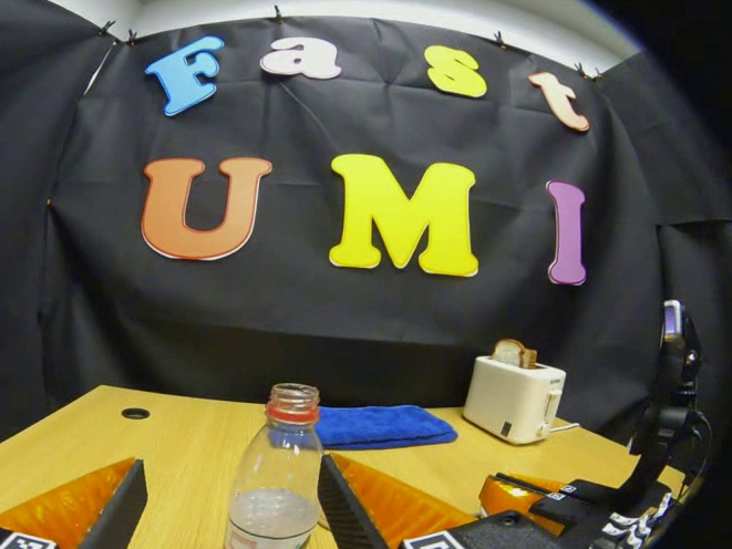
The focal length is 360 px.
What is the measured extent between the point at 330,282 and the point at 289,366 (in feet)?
0.703

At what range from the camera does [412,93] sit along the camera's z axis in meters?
0.831

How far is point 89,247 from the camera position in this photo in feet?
1.957

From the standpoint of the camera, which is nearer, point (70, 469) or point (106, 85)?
point (70, 469)

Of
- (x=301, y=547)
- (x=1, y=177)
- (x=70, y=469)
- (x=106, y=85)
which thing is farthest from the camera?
(x=106, y=85)

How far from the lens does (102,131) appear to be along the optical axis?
65.5cm

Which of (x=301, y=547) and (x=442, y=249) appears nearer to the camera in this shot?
(x=301, y=547)

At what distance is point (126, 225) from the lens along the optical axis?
2.091 feet

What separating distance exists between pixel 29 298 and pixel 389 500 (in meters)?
0.837

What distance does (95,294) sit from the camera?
606 millimetres

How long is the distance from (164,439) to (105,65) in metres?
1.186

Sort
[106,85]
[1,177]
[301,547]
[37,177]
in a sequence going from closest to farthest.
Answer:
[301,547], [1,177], [37,177], [106,85]

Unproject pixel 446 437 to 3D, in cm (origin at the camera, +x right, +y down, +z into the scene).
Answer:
(16.8, 31.5, 56.2)

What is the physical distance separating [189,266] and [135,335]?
0.215 metres

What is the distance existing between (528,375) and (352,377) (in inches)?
14.37

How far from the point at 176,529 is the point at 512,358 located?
670 mm

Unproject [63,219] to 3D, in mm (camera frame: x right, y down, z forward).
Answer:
(-670, -176, 578)

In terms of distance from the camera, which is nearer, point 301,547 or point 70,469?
point 301,547

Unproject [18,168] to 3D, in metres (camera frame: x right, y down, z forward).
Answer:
(-0.729, -0.322, 0.463)

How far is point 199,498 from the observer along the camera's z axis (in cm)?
26.8

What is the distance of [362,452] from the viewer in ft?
1.605

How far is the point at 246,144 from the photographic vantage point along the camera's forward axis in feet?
2.462

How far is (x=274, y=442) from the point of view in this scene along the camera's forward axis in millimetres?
147
